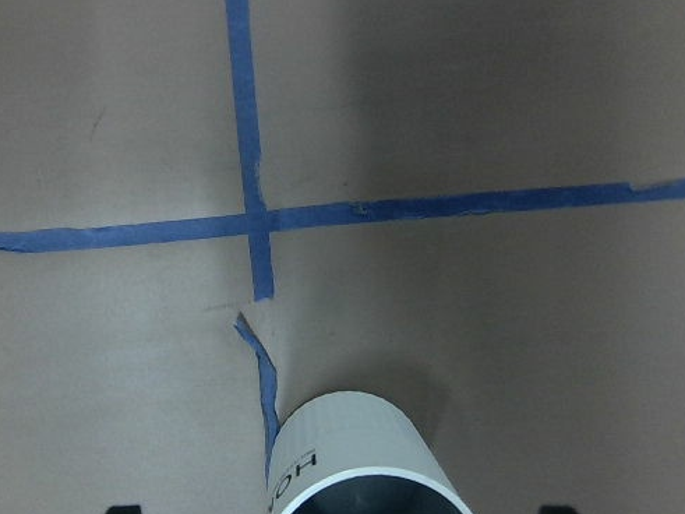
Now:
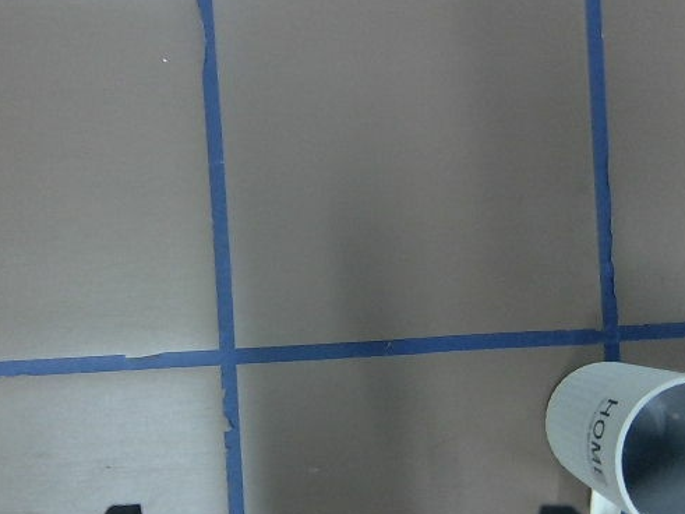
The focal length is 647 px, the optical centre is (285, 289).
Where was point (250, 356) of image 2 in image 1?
out of view
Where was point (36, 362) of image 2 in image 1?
[514, 194]
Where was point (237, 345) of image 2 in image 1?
out of view
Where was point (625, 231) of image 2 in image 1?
out of view
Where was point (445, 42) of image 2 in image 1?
out of view
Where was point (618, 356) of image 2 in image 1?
out of view
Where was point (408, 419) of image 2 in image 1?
out of view
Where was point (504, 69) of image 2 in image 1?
out of view
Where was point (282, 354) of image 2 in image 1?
out of view
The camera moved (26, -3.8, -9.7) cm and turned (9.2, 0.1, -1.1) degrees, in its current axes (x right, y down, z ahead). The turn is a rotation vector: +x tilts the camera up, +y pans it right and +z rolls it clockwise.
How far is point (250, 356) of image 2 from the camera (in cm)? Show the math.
In image 1: out of view, so can't triangulate
Depth ≈ 40.2 cm
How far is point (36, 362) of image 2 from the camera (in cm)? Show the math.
In image 1: (514, 194)
Lens distortion: small
With the camera's turn undone = (514, 194) rotated by (-9.2, -0.1, 1.1) degrees = (511, 303)
Shift in x = 511 − 36 = 475 px
Pixels from centre = 511 − 285 = 226 px
Depth = (focal length × move right − pixels from centre × move ahead) / shift = (647 × 26 − 226 × (-9.7)) / 475 = (16822 − (-2192.2)) / 475 = 19014.2 / 475 = 40.0 cm
